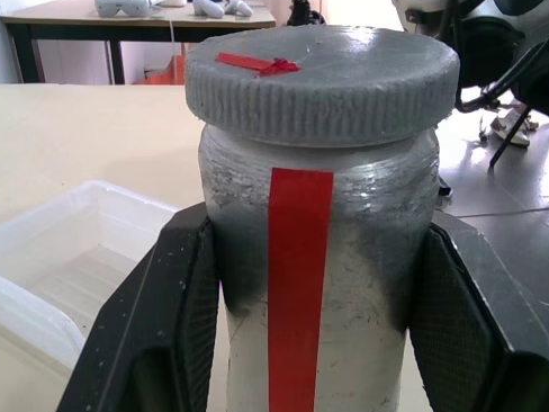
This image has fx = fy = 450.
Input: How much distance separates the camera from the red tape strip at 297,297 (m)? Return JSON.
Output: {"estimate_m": 0.076}
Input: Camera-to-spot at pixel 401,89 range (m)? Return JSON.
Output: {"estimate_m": 0.061}
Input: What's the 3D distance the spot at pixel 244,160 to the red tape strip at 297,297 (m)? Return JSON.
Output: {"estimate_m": 0.025}
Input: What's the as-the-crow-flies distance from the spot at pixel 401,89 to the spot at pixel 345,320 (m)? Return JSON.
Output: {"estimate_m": 0.040}
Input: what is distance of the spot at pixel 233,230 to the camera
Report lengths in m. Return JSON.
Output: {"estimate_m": 0.077}
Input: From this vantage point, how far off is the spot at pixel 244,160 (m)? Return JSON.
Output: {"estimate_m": 0.069}
